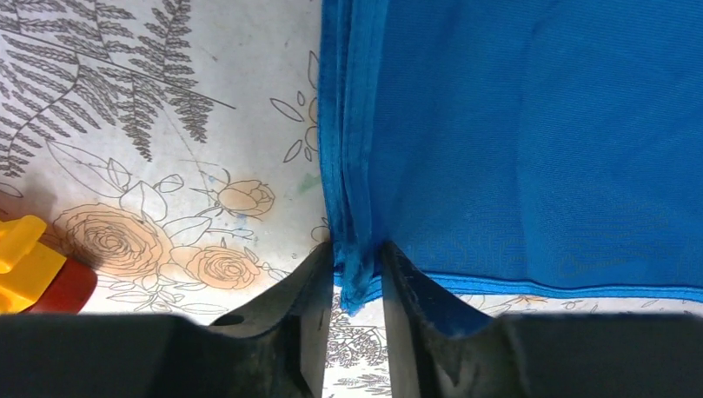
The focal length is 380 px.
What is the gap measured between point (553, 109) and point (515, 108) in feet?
0.040

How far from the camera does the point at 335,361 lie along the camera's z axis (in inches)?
8.11

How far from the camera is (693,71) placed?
0.360 ft

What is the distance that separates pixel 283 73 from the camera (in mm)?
105

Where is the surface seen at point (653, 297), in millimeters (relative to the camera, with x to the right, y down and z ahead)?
(147, 48, 177)

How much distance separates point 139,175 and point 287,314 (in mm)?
79

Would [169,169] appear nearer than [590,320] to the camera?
No

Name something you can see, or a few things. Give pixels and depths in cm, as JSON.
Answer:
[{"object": "napkin", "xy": [543, 139], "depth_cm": 12.3}]

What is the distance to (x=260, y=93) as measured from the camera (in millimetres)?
108

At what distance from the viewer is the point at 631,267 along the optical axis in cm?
16.6

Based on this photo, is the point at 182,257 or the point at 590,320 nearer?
the point at 590,320

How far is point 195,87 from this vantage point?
106 mm

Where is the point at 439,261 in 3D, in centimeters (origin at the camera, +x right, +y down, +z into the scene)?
(3.7, 2.6, 15.8)

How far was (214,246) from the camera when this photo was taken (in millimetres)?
145

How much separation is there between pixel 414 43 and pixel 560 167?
0.232 feet

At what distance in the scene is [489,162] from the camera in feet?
0.418

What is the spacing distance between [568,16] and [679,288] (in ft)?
0.505
